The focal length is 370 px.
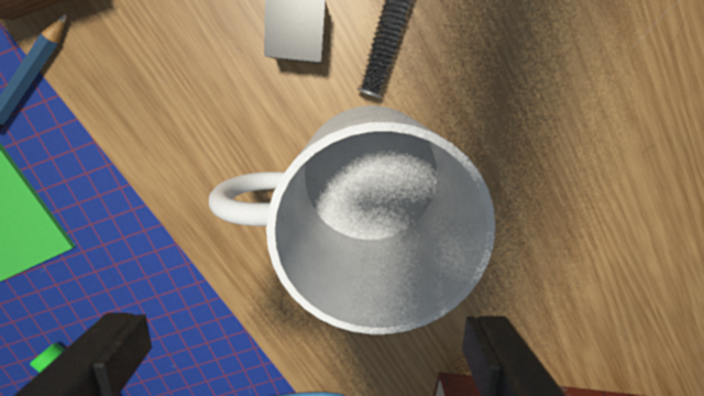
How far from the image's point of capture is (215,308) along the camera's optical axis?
27.4 centimetres

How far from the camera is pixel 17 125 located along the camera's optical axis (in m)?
0.23

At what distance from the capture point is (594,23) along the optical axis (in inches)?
8.46

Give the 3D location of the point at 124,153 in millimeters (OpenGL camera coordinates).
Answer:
(-145, 29, -240)

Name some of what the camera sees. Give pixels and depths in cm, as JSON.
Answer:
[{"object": "cube", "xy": [296, 30], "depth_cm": 19.0}, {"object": "mug", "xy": [372, 221], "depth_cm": 24.8}, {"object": "pencil", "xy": [30, 68], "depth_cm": 21.6}]

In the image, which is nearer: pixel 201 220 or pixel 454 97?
pixel 454 97

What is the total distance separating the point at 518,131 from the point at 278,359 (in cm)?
23.5

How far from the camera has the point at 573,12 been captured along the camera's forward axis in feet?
0.70

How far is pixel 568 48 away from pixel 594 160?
0.07 meters

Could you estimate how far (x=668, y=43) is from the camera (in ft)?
0.71

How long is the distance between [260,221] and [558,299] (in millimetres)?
225

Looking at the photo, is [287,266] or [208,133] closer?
[287,266]

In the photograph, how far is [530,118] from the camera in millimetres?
231

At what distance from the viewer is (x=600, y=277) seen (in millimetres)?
263

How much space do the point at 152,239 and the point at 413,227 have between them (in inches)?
7.01

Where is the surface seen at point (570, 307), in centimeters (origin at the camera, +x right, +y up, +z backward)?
(15.8, -7.9, -27.0)

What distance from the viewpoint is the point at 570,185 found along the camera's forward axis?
0.24 metres
